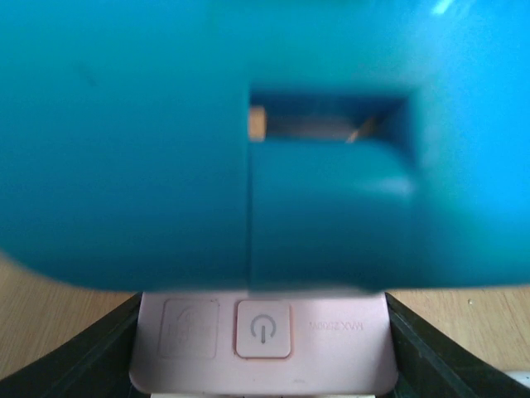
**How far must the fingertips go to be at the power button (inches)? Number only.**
0.9

